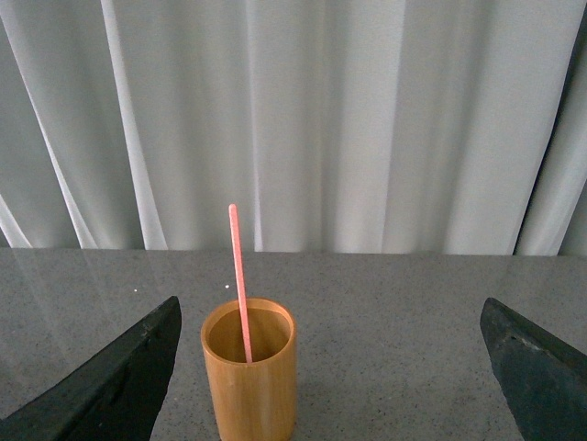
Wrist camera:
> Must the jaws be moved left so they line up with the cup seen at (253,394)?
Yes.
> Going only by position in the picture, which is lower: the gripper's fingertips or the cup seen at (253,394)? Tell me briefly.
In the picture, the cup seen at (253,394) appears lower than the gripper's fingertips.
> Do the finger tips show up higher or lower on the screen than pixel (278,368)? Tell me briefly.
In the picture, the finger tips appear higher than pixel (278,368).
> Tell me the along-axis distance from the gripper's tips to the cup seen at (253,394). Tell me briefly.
About 11.1cm, forward only.
